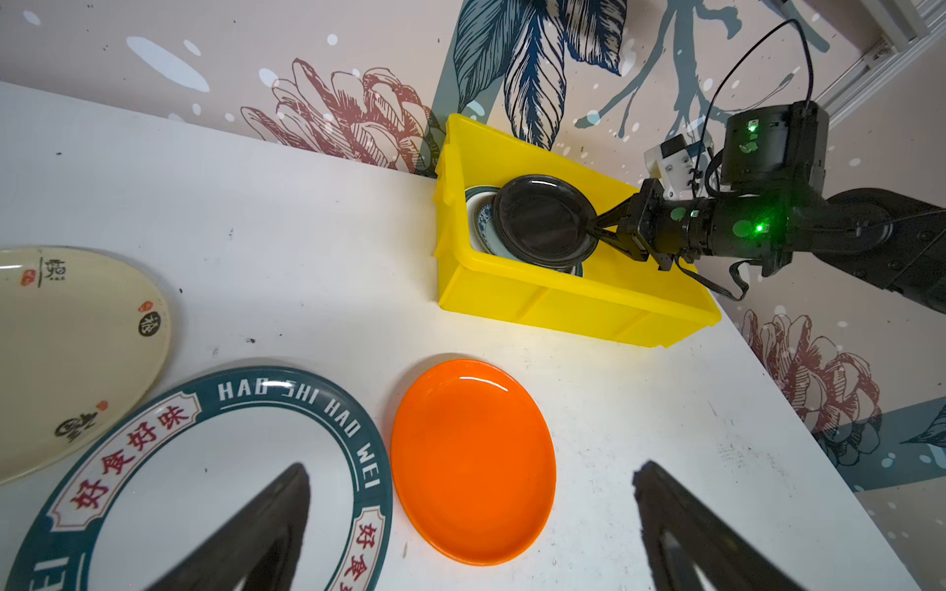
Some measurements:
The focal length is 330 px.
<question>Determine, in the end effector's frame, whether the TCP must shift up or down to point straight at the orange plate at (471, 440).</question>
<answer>Down</answer>
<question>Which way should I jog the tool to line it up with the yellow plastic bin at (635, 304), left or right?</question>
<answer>Right</answer>
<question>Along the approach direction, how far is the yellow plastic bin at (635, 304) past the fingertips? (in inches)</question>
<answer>10.3 inches</answer>
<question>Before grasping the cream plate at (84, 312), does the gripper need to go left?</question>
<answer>Yes</answer>
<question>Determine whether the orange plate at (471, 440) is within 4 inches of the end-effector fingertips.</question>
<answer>No</answer>
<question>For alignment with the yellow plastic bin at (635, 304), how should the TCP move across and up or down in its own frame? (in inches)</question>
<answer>Right: 7.2 inches, down: 3.7 inches</answer>
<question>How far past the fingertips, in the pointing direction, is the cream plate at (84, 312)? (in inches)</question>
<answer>5.4 inches</answer>
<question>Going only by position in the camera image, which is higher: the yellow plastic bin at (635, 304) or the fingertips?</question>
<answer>The yellow plastic bin at (635, 304)</answer>
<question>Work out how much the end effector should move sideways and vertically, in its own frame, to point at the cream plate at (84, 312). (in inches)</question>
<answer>Left: 10.7 inches, down: 1.2 inches</answer>
